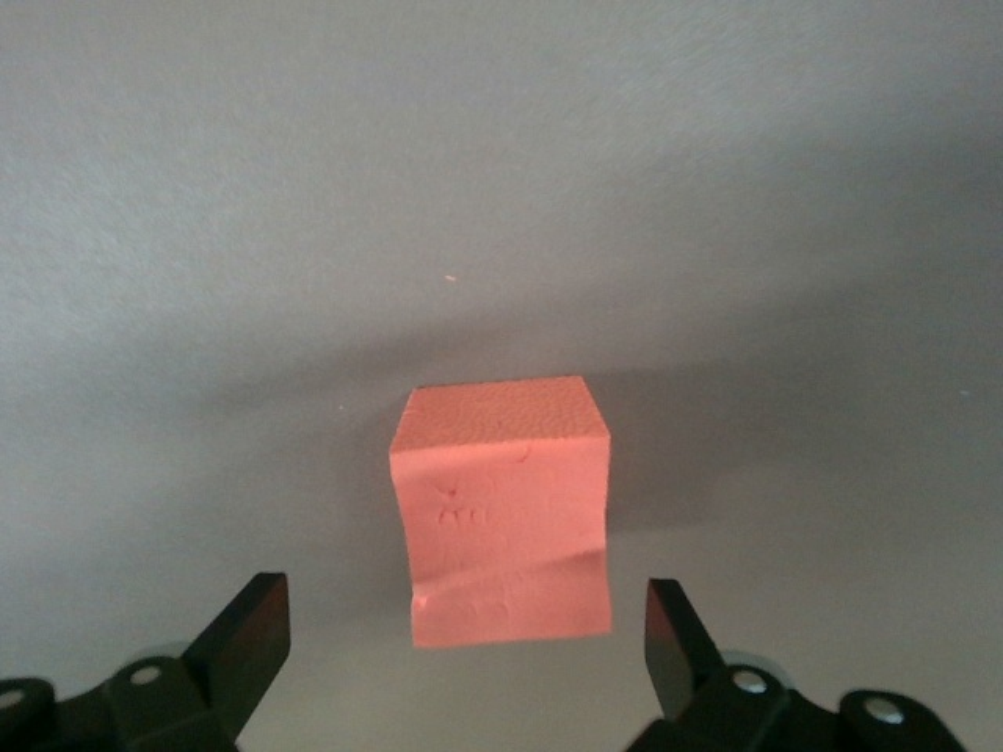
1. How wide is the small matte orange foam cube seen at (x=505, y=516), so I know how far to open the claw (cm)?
around 5.6 cm
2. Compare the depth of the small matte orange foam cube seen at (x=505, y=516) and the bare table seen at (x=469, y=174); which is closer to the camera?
the small matte orange foam cube
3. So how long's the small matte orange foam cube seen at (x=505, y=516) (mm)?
around 81 mm
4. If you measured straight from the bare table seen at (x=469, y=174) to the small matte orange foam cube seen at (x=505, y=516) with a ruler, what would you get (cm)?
around 10.9 cm
